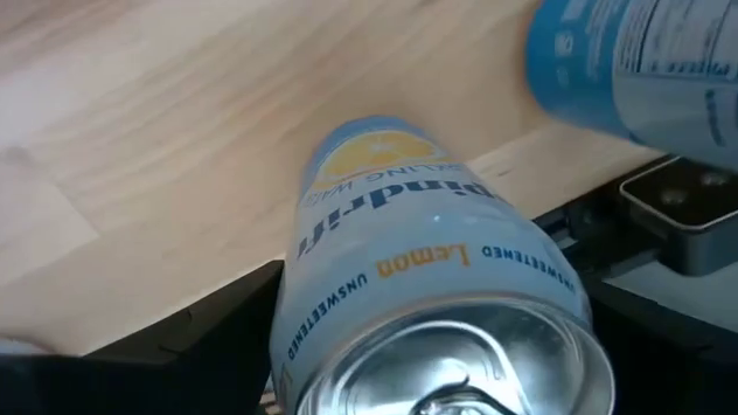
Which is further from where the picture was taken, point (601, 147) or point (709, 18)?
point (601, 147)

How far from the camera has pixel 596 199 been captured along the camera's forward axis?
7.23 inches

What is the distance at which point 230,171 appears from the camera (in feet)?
0.546

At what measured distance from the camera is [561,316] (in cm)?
6.1

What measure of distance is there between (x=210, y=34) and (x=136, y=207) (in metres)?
0.083

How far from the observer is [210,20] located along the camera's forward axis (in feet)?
0.466

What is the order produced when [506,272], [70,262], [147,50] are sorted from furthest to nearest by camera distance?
[70,262], [147,50], [506,272]

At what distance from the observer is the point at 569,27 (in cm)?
12.9

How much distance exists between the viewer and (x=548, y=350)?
64mm

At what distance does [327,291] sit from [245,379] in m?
0.030

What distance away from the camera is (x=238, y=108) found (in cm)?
15.6

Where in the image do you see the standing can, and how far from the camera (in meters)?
(636, 68), 0.102 meters

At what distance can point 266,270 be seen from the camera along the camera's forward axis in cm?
9.6

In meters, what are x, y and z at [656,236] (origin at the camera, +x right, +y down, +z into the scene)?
(0.120, 0.012, 0.156)

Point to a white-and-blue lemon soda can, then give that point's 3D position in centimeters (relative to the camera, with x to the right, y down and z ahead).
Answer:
(426, 267), at (0.9, 1.0, 6.2)

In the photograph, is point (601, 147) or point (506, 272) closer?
point (506, 272)

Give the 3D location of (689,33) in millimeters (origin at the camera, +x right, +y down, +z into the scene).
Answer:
(75, -41, 88)

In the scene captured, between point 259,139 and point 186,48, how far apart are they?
1.70 inches

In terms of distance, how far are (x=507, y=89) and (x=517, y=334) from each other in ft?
0.430
